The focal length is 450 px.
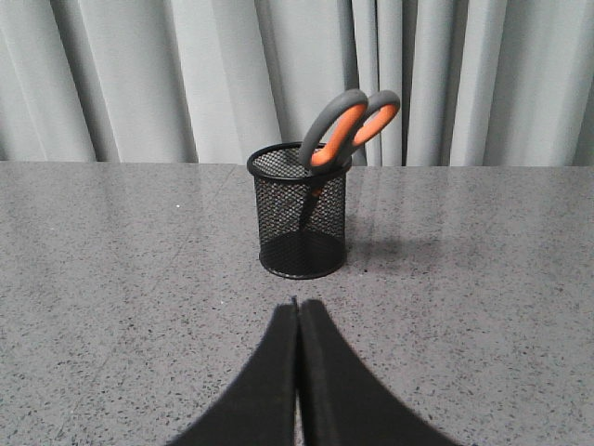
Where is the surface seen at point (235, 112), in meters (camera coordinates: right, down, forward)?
(-0.089, -0.138, 0.624)

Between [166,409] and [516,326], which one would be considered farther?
[516,326]

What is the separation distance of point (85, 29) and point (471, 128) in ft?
1.691

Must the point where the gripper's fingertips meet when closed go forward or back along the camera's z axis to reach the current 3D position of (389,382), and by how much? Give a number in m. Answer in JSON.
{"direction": "forward", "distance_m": 0.174}

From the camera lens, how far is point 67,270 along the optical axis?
41.9 centimetres

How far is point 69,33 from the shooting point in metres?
0.628

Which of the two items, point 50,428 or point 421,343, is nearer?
point 50,428

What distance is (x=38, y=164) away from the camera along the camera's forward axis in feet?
2.200

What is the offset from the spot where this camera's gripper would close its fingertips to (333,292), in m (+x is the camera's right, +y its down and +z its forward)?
(0.027, 0.033, 0.258)

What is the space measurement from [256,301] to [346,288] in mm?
75

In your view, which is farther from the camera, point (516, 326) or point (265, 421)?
point (516, 326)

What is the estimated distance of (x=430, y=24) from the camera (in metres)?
0.546

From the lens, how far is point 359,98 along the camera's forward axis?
28.6 cm

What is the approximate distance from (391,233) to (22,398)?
1.082ft

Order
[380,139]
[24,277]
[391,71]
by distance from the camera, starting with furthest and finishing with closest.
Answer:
[380,139] → [391,71] → [24,277]

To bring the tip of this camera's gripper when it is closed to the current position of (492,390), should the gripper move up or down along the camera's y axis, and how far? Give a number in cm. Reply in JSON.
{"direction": "down", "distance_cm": 7.7}

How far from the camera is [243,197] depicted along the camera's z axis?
54.7 centimetres

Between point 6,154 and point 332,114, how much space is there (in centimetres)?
66.0

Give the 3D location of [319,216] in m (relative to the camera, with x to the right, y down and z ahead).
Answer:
(0.016, 0.003, 0.373)

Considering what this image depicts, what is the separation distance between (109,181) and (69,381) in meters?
0.354

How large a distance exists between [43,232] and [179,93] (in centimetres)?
27.5

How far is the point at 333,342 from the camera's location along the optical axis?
90 mm

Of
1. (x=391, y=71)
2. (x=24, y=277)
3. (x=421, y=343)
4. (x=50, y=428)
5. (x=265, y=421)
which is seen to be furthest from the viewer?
(x=391, y=71)

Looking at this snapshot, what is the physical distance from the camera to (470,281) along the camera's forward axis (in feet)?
1.254

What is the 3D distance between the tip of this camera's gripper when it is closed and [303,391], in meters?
0.028

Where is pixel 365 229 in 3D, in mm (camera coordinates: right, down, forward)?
(67, 16, 469)

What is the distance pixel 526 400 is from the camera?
0.275 metres
